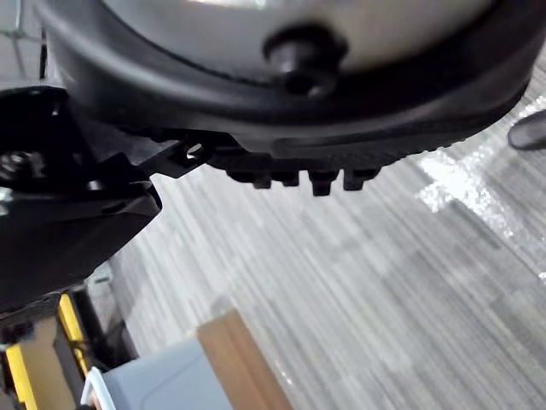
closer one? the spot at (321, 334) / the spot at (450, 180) spot at (450, 180)
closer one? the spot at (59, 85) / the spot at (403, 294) spot at (59, 85)
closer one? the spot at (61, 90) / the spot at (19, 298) spot at (61, 90)
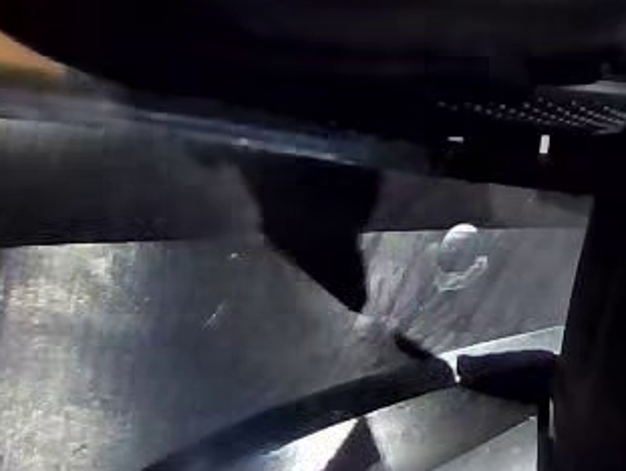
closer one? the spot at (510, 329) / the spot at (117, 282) spot at (117, 282)
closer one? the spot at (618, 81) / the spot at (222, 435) spot at (618, 81)
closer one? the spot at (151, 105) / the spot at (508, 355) spot at (151, 105)
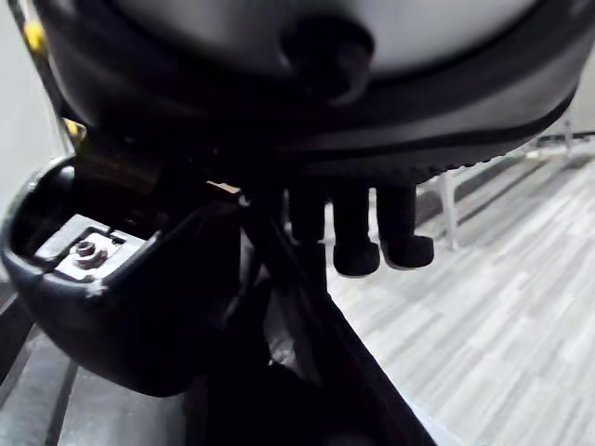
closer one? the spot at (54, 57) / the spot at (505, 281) spot at (54, 57)
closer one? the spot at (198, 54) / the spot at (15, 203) spot at (198, 54)
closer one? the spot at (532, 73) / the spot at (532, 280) spot at (532, 73)
